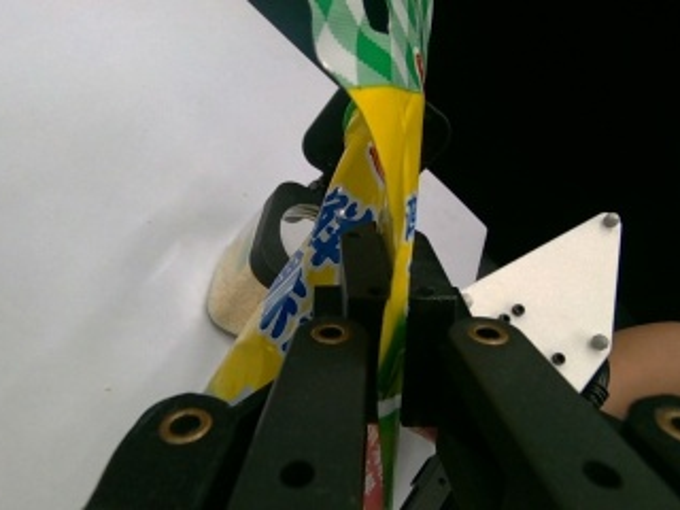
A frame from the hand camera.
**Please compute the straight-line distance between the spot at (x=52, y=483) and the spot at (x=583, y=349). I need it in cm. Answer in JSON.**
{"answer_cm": 23.7}

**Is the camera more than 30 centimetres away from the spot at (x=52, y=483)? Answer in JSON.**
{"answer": false}

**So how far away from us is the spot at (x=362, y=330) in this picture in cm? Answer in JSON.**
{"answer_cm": 7.7}

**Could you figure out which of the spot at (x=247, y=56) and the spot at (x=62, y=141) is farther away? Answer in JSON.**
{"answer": "spot at (x=247, y=56)"}

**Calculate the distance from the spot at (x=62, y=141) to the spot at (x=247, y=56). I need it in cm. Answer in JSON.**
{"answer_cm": 22.1}

